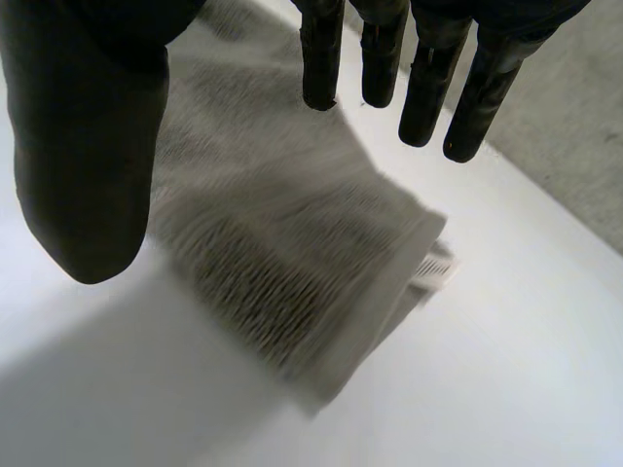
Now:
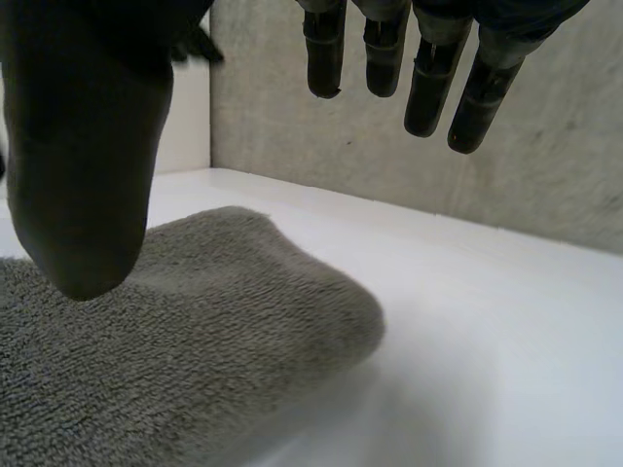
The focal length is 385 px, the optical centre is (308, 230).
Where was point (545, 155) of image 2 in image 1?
out of view
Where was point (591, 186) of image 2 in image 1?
out of view
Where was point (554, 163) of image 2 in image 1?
out of view
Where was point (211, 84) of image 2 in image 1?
out of view
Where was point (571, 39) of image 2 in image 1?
out of view
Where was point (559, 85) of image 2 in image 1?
out of view
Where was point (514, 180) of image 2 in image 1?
out of view
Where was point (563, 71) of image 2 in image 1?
out of view
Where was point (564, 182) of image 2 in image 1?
out of view
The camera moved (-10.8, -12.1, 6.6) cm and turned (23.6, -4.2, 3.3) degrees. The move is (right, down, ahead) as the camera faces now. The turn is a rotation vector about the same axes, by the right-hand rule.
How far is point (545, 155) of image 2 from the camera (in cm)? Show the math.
Match in image 1: out of view, so can't triangulate
Depth by eye ≈ 55.5 cm
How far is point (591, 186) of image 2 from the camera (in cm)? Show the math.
Match in image 1: out of view, so can't triangulate
Depth by eye ≈ 52.7 cm
